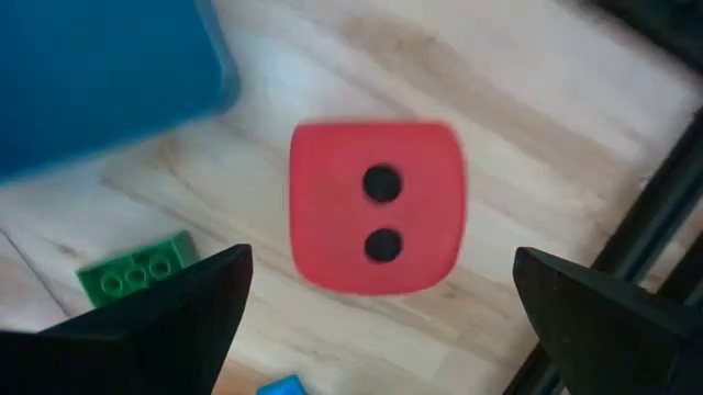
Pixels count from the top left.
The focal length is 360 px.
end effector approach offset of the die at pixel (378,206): 0.05 m
